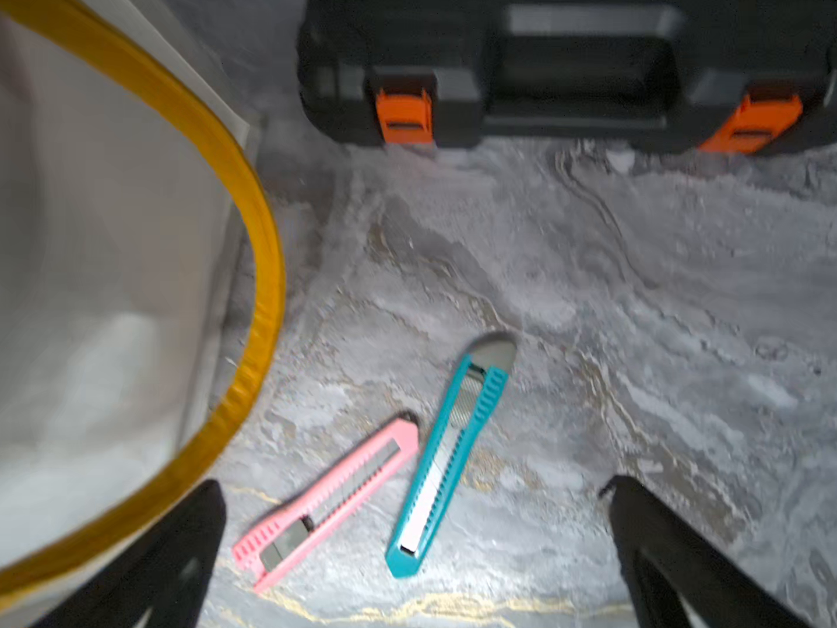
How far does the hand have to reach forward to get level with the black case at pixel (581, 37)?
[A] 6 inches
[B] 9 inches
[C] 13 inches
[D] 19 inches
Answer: B
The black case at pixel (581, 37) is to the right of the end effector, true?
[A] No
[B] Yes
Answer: B
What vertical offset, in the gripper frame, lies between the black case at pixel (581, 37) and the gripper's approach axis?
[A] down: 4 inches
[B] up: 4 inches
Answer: B
